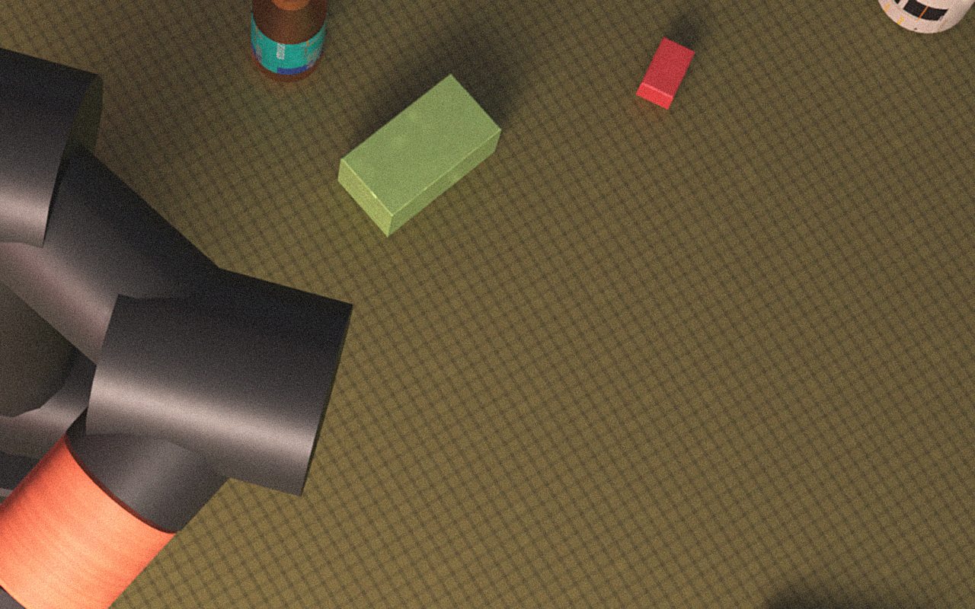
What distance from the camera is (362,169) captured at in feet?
5.235

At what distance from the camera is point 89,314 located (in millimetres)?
1106

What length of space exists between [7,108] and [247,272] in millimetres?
537

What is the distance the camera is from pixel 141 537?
1.129m

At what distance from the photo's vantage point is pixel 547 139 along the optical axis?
1.665 metres

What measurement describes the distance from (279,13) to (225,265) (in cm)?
17.7

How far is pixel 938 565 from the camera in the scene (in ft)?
5.278

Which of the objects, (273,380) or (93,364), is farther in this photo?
(93,364)

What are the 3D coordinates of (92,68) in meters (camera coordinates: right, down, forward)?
(-0.273, -0.164, 1.644)

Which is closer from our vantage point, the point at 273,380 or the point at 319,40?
the point at 273,380

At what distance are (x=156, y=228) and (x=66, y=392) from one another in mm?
333

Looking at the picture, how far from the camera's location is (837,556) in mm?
1603

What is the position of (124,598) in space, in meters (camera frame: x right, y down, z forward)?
(-0.236, 0.191, 1.544)

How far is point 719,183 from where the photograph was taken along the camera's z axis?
5.478 ft

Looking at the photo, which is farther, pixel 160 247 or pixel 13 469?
pixel 13 469

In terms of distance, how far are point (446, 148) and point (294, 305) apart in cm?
50.2

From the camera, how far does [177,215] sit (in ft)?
5.318

